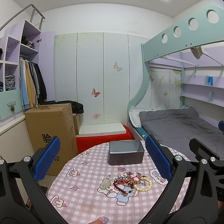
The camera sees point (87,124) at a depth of 5.3 ft.
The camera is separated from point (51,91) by 4.4 ft.
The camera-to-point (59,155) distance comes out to 3.0 ft.
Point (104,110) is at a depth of 5.3 ft.
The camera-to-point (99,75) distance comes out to 4.8 ft.
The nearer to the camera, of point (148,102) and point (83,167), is point (83,167).
